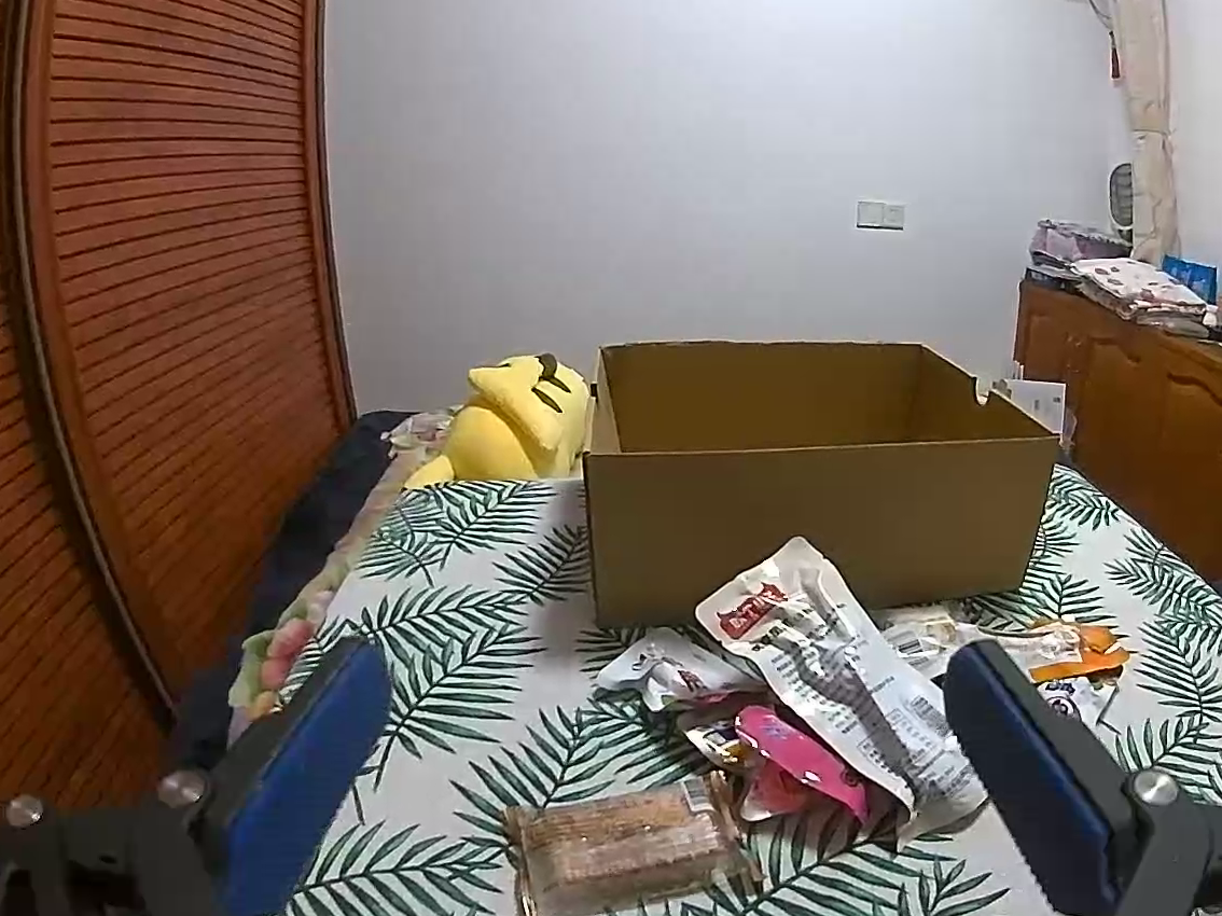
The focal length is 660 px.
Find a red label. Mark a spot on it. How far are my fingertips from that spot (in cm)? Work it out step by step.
Where the fingertips would meet: at (669, 626), depth ≈ 13.1 cm
Red label: at (769, 597), depth ≈ 33.6 cm
Forward = object depth − fingertip depth = 33.6 − 13.1 = 20.5 cm
Right of the fingertips ≈ 5.2 cm
Down from the fingertips ≈ 4.0 cm
Straight-line distance = √(forward² + right² + down²) = √(20.5² + 5.2² + 4.0²) = 21.5 cm
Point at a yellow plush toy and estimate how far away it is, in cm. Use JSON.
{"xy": [524, 417], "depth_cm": 106.9}
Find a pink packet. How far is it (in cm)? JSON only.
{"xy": [763, 729], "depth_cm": 28.1}
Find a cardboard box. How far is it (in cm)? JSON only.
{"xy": [883, 456], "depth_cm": 37.4}
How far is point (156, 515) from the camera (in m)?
0.633
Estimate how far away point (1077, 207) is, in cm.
208.4
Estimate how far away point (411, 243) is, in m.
2.052
